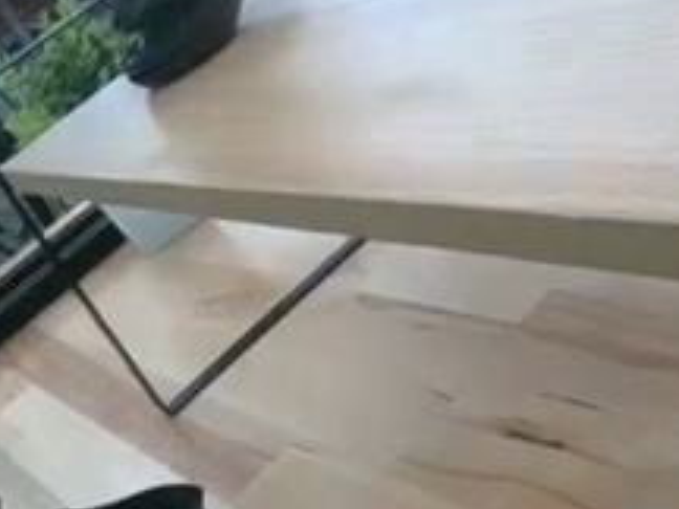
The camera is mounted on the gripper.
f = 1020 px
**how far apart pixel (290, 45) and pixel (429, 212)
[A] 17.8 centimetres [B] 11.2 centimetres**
A

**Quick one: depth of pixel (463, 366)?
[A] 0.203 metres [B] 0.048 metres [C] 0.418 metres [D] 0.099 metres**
C

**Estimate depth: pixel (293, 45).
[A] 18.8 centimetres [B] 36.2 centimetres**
B

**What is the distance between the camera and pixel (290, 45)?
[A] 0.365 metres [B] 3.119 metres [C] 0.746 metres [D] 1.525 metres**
A

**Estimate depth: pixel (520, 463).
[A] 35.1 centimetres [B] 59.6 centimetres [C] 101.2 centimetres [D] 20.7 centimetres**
A

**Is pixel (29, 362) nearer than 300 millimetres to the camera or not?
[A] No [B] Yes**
A

